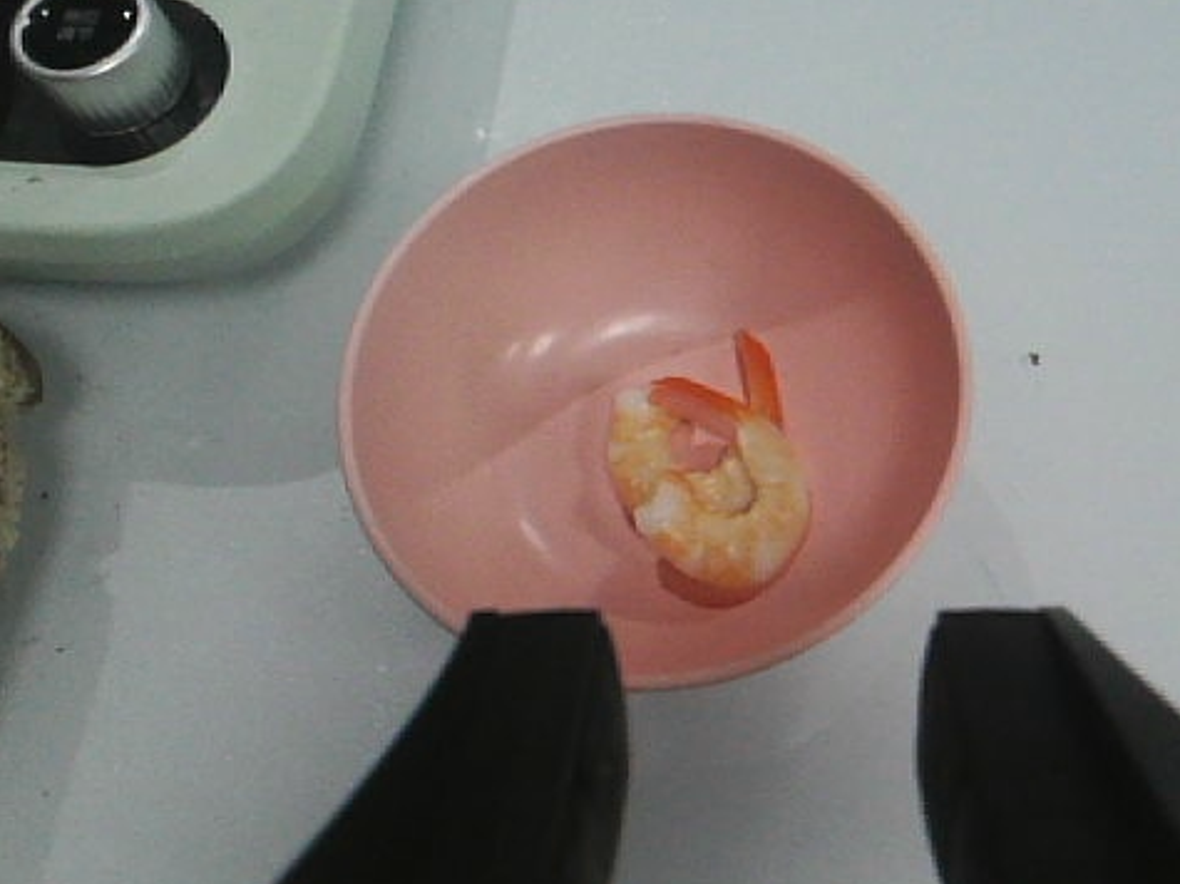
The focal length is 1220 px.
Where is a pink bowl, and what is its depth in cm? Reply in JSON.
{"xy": [592, 266], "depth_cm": 31.3}
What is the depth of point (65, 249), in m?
0.291
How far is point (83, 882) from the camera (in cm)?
27.7
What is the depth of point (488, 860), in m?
0.079
